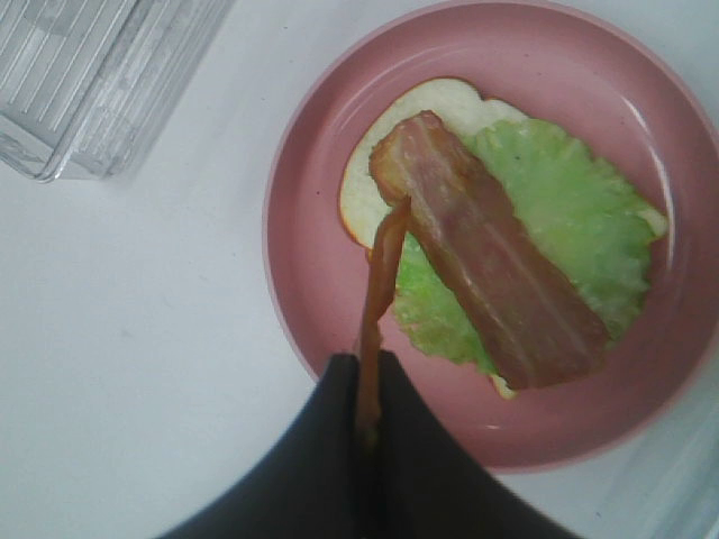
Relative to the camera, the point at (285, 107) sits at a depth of 291 mm.
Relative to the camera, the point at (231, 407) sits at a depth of 293 mm.
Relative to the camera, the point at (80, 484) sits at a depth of 307 mm.
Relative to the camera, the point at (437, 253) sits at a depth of 249 mm.
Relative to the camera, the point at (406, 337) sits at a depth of 274 mm.
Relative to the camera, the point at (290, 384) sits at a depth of 288 mm.
